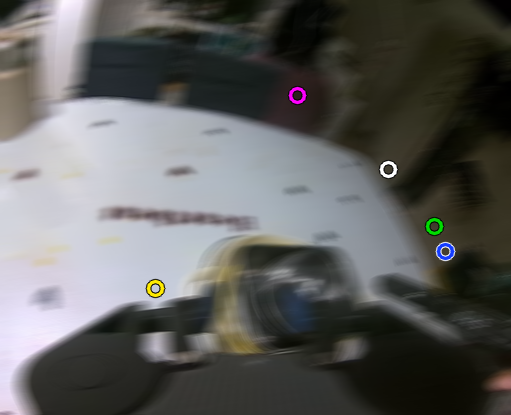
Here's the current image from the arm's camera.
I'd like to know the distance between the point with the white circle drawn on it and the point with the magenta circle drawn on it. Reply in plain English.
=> 143.1 cm
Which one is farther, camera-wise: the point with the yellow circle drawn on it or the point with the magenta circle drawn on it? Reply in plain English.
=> The farther one is the point with the magenta circle drawn on it.
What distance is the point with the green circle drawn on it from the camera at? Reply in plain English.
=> Around 184.2 cm.
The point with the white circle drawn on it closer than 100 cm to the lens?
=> no
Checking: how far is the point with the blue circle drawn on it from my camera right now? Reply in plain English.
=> Maybe 170.2 cm.
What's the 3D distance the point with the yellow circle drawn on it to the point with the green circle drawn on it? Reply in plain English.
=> About 243.9 cm, straight-line.
